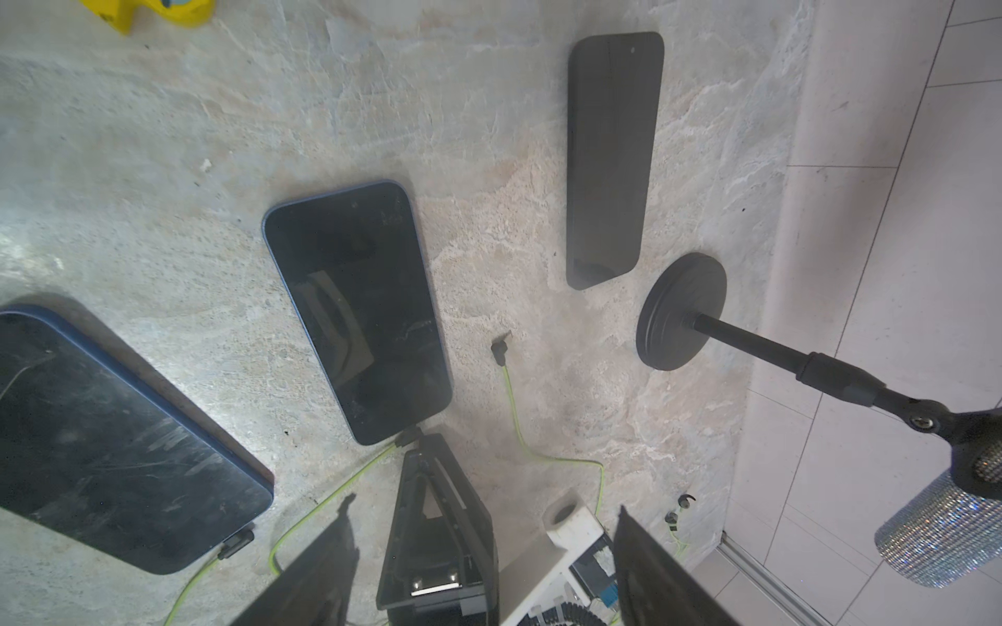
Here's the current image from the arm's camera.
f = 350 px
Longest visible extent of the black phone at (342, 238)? 14.4 centimeters.
